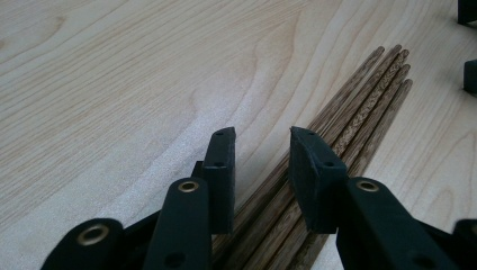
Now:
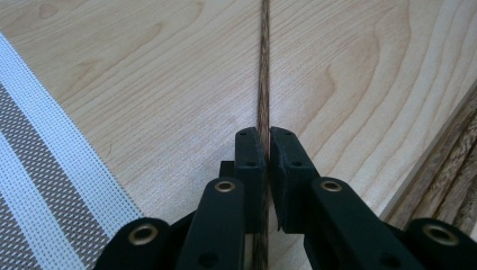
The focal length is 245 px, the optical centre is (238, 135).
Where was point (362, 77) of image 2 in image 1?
[230, 101]
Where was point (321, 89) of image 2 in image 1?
[179, 117]
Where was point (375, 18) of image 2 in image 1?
[258, 36]
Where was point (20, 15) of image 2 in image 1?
out of view
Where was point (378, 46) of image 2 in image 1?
[255, 67]
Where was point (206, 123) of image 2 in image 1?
[28, 165]
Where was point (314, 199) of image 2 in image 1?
on the gripper
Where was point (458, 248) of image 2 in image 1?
on the gripper
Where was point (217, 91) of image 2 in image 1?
[53, 125]
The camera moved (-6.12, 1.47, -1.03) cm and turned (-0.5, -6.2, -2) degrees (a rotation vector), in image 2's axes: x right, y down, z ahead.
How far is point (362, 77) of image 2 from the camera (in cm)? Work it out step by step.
In image 1: (230, 101)
Lens distortion: small
Without the rotation = (230, 101) rotated by (0.5, 6.2, 2) degrees = (258, 99)
Disparity in x = 258 − 362 = -104 px
Pixels from centre = 258 − 238 = 20 px
Depth = (focal length × move right − pixels from centre × move ahead) / disparity = (245 × (-6.12) − 20 × (-1.03)) / (-104) = (-1499.4 − (-20.6)) / (-104) = -1478.8 / (-104) = 14.2 cm
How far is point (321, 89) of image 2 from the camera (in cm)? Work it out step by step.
In image 1: (179, 117)
Lens distortion: small
Without the rotation = (179, 117) rotated by (0.5, 6.2, 2) degrees = (207, 114)
Disparity in x = 207 − 321 = -114 px
Pixels from centre = 207 − 238 = -31 px
Depth = (focal length × move right − pixels from centre × move ahead) / disparity = (245 × (-6.12) − (-31) × (-1.03)) / (-114) = (-1499.4 − 31.93) / (-114) = -1531.33 / (-114) = 13.4 cm
